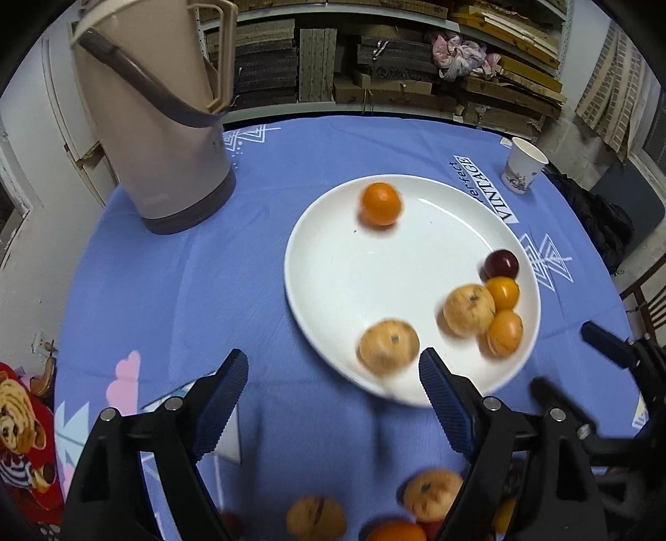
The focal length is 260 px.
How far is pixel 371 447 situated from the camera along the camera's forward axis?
17.0cm

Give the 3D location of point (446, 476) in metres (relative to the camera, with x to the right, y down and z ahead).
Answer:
(0.082, 0.141, 0.134)

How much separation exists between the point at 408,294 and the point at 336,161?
23.8cm

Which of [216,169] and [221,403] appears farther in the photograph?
[216,169]

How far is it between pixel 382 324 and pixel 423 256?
0.372 feet

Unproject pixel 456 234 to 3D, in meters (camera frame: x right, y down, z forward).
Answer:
(0.145, -0.058, 0.277)

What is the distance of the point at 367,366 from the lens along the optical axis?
0.181 metres

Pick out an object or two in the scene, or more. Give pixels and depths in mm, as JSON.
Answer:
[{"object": "beige thermos jug", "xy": [167, 137], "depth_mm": 190}, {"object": "paper cup", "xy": [523, 165], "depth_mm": 301}, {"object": "white plate", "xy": [354, 271], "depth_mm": 250}, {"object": "dark red plum", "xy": [502, 264], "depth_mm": 215}]

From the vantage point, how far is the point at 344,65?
1.116m

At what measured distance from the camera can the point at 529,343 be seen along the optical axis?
0.577ft

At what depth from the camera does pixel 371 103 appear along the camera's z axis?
39.36 inches

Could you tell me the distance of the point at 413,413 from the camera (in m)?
0.185

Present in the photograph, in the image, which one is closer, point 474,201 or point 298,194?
point 474,201

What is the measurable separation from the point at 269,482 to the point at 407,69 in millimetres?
1402

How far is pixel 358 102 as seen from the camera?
1.002m

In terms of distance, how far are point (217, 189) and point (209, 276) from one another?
0.404 feet

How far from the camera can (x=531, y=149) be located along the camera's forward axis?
0.302 metres

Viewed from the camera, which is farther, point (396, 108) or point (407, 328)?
point (396, 108)
